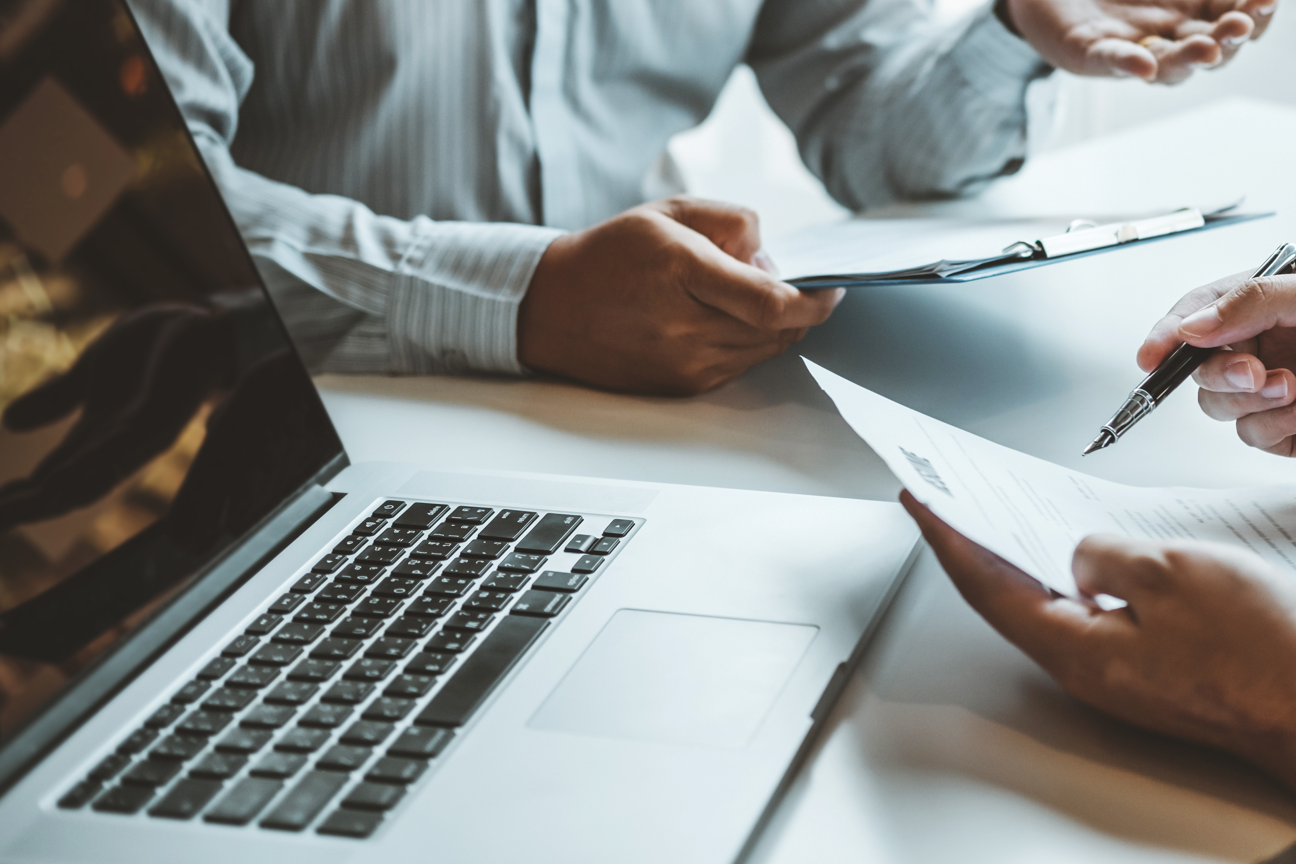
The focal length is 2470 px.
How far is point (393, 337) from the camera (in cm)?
108.4
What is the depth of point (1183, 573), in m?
0.826
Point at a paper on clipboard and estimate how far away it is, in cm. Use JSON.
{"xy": [966, 246], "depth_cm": 111.1}
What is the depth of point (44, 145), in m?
0.849
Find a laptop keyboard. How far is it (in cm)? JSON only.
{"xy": [355, 674], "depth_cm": 81.7}
